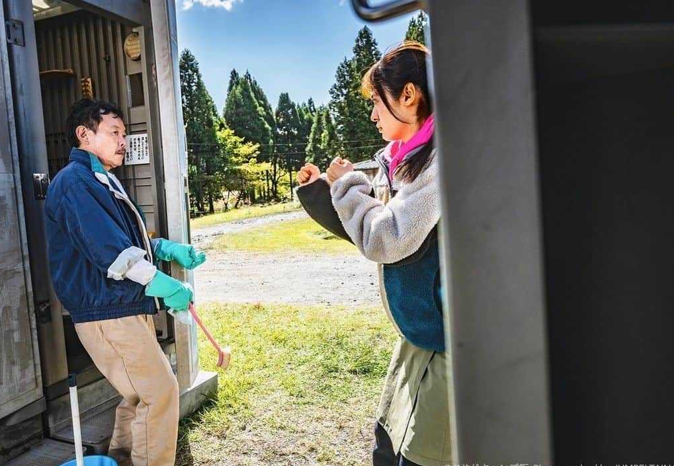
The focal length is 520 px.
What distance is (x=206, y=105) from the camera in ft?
81.1

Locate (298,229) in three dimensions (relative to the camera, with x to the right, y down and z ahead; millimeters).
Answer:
(-1289, -133, 17542)

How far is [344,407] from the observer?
10.7 feet

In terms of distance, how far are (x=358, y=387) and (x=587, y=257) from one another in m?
3.26

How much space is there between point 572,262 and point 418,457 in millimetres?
1072

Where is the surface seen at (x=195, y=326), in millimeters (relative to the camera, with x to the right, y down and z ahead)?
(-864, 570, 3191)

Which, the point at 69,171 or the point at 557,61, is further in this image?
the point at 69,171

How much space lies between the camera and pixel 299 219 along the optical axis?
20.1 m

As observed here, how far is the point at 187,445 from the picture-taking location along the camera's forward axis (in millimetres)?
2844

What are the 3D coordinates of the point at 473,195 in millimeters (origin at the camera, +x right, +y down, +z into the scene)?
(127, -34, 484)

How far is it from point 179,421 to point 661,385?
2995 millimetres

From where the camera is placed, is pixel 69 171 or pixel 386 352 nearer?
pixel 69 171

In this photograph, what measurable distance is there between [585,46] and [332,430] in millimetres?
2873

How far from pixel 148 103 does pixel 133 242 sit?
1.23m

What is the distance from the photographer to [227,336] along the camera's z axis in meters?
4.85

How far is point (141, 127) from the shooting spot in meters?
3.33

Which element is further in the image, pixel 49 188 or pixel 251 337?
pixel 251 337

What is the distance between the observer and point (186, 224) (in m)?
3.07

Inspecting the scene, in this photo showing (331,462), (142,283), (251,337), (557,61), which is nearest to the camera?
(557,61)

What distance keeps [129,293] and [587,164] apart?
212cm

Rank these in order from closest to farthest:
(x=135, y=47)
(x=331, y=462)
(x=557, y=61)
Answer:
(x=557, y=61)
(x=331, y=462)
(x=135, y=47)

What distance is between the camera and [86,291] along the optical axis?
222 cm

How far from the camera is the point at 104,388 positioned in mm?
3128
